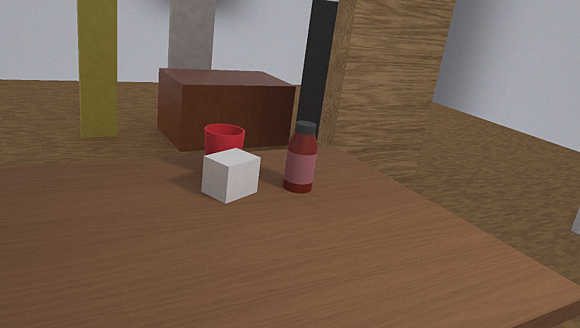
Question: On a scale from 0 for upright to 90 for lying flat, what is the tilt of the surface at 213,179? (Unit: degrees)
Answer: 0

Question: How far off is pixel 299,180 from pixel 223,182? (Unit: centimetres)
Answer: 12.2

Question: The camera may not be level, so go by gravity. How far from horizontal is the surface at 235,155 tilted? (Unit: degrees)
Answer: 0

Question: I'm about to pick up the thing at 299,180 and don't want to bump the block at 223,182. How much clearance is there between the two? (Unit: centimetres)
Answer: 4.7

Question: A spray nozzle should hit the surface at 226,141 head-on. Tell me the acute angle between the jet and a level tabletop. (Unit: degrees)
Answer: 3

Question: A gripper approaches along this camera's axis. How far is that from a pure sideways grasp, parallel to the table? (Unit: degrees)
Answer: 20

